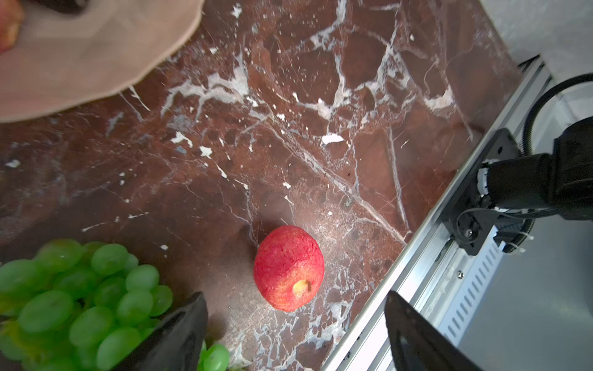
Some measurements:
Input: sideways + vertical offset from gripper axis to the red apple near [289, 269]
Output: left by 0.003 m, down by 0.030 m
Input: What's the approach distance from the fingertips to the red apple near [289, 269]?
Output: 0.047 m
